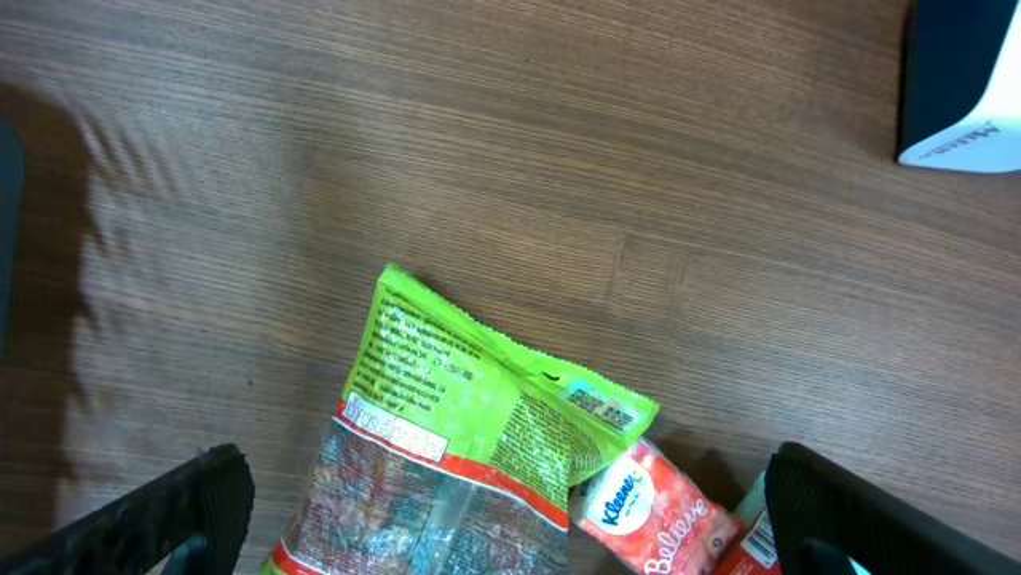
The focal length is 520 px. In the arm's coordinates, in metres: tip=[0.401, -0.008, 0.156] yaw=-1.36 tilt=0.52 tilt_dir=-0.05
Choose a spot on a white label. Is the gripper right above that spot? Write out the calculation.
White label: pixel (391, 428)
Going straight down, the gripper lands at: (463, 380)
Offset right in the picture ≈ -0.030 m
Offset up in the picture ≈ -0.021 m
Picture right, in the arm's axes = (cos(yaw), sin(yaw)) = (cos(-1.36), sin(-1.36)) = (0.209, -0.978)
Picture up, in the arm's axes = (-sin(yaw), cos(yaw)) = (0.978, 0.209)
Move = offset right · picture right + offset up · picture up = -0.030 · (0.209, -0.978) + (-0.021) · (0.978, 0.209) = (-0.027, 0.025) m
Goal = tip + move = (0.401, -0.008) + (-0.027, 0.025) = (0.374, 0.017) m
Length of the move = √((-0.027)² + 0.025²) = 0.037 m
Lined up (within 0.02 m)? 0.037 ≥ 0.02, so no
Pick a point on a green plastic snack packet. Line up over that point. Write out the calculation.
Green plastic snack packet: pixel (480, 424)
Going straight down, the gripper lands at: (463, 380)
Offset right in the picture ≈ 0.008 m
Offset up in the picture ≈ -0.018 m
Picture right, in the arm's axes = (cos(yaw), sin(yaw)) = (cos(-1.36), sin(-1.36)) = (0.209, -0.978)
Picture up, in the arm's axes = (-sin(yaw), cos(yaw)) = (0.978, 0.209)
Move = offset right · picture right + offset up · picture up = 0.008 · (0.209, -0.978) + (-0.018) · (0.978, 0.209) = (-0.016, -0.012) m
Goal = tip + move = (0.401, -0.008) + (-0.016, -0.012) = (0.385, -0.020) m
Length of the move = √((-0.016)² + (-0.012)²) = 0.02000 m
Lined up before moving (within 0.02 m)? 0.02000 ≥ 0.02, so no
